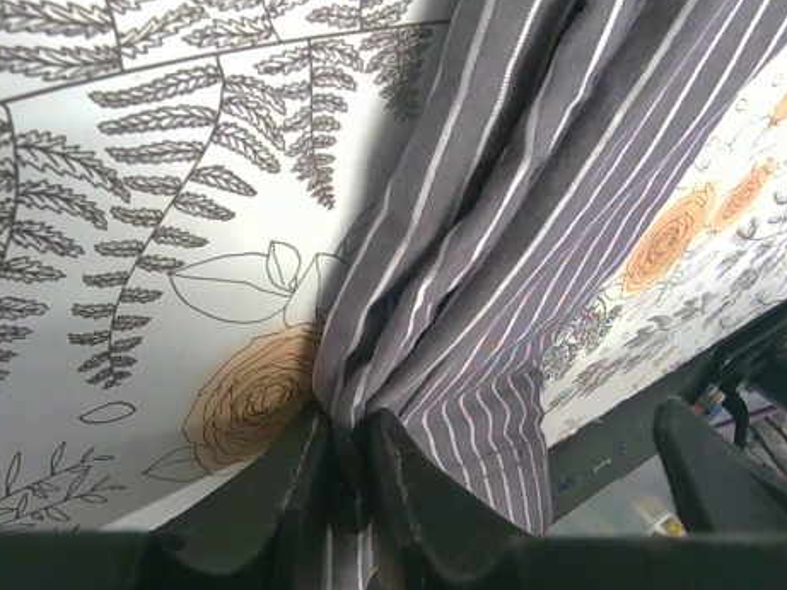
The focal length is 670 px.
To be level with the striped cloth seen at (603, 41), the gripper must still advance 2 centimetres.
